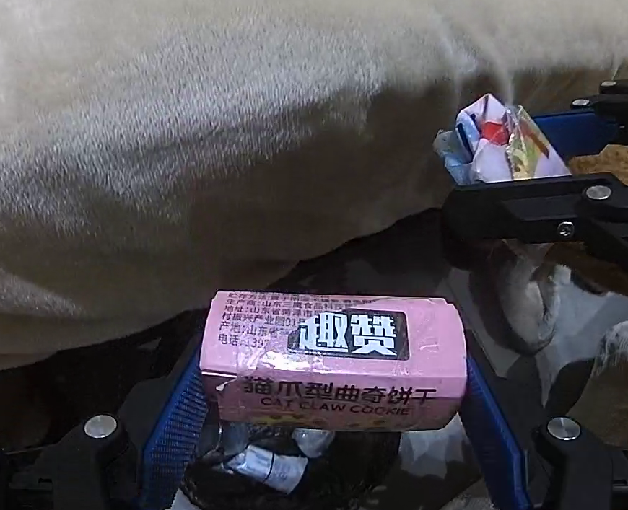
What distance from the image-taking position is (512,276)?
2.039 ft

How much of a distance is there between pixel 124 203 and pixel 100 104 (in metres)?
0.034

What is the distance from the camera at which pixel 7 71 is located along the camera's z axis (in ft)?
0.335

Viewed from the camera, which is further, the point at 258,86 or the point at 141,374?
the point at 141,374

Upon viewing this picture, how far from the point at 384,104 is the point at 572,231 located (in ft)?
0.305

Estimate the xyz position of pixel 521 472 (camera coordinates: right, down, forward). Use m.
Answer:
(0.037, 0.040, 0.067)

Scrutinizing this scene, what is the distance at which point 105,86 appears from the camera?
4.55 inches

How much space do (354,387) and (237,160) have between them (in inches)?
3.51

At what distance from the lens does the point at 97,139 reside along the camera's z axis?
117 millimetres

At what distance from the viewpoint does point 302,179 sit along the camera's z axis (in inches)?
7.14

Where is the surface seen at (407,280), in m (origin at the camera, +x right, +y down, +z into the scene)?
(0.136, 0.038, 0.643)

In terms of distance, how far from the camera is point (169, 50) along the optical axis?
0.123 m

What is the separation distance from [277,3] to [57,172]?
0.305 feet

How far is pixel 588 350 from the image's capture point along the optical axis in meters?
0.662

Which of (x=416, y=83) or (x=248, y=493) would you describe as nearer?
(x=416, y=83)

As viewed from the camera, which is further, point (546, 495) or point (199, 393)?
point (199, 393)

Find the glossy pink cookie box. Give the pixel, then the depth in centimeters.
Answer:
[333,361], 9.8 centimeters

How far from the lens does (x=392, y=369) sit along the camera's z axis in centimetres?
9.8
